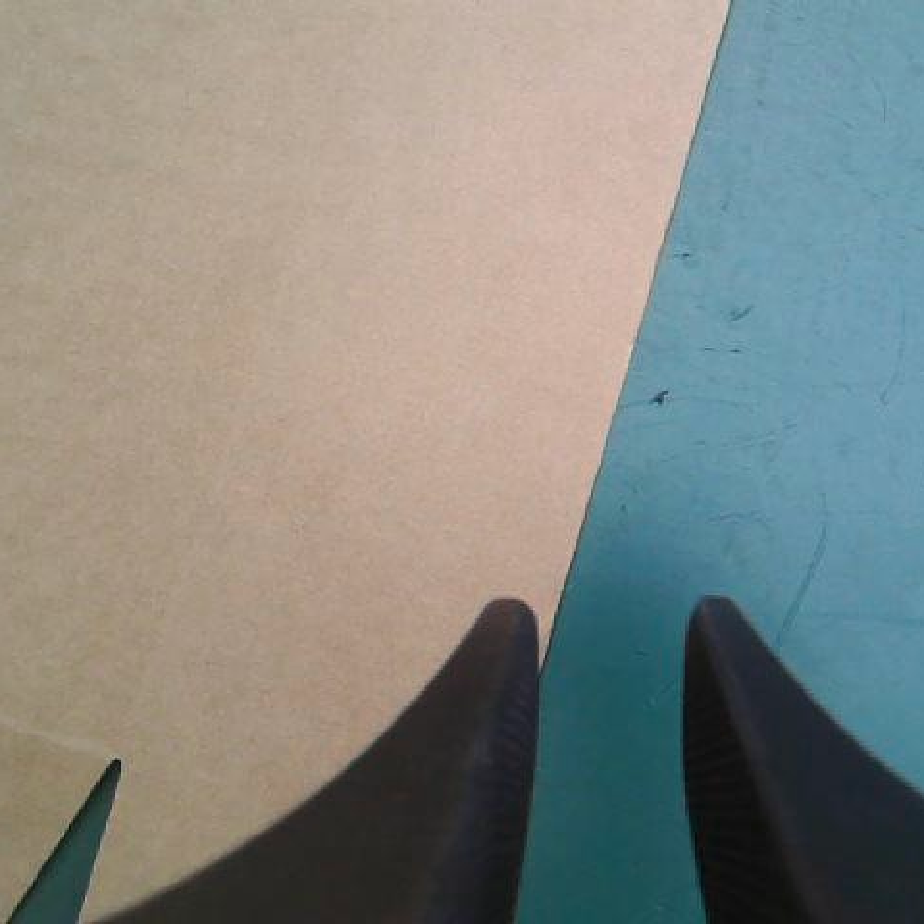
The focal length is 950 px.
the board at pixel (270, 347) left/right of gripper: left
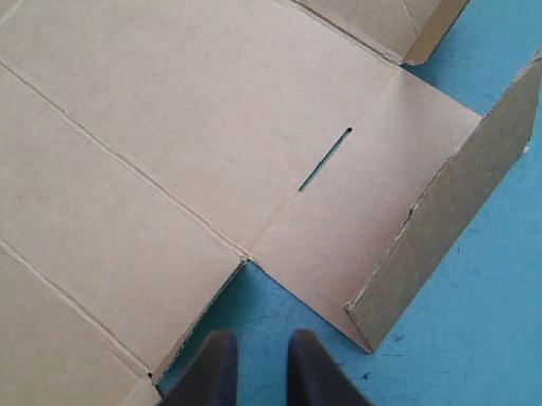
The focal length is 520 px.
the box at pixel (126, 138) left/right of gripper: left
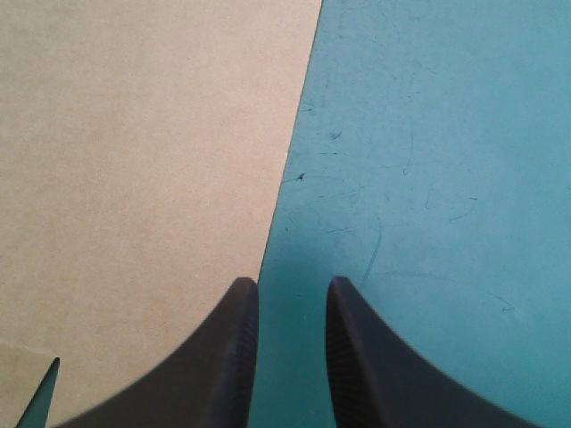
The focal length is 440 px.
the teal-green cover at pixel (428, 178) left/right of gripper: right
